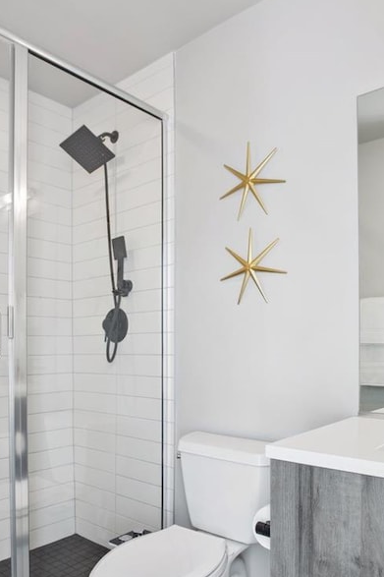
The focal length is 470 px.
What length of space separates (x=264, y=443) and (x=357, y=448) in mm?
637

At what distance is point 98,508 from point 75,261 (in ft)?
3.69

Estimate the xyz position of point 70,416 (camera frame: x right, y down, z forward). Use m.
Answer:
(-0.55, 0.58, 2.08)

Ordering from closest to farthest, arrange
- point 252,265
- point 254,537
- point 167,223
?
point 254,537 → point 252,265 → point 167,223

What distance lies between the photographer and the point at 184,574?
1.29 meters

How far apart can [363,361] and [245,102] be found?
1141 millimetres

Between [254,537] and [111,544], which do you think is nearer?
[254,537]

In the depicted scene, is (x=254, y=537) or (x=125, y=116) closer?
(x=254, y=537)

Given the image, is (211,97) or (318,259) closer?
(318,259)

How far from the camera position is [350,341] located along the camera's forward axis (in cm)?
165

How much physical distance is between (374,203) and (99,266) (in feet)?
3.81

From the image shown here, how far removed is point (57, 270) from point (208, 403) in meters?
0.87

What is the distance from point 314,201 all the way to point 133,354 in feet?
3.33

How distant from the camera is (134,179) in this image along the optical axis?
2.25 meters

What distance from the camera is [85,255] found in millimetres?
2148

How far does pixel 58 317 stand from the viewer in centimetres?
202

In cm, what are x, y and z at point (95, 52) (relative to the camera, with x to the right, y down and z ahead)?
(-45, -109, 232)

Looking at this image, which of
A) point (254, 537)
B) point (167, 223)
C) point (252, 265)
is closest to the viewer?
point (254, 537)

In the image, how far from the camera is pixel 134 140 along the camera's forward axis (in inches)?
88.7

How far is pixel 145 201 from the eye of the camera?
227 centimetres

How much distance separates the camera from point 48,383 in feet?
6.54

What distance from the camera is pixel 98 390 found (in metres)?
2.13

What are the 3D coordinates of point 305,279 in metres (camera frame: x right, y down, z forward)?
(0.41, -0.03, 1.77)
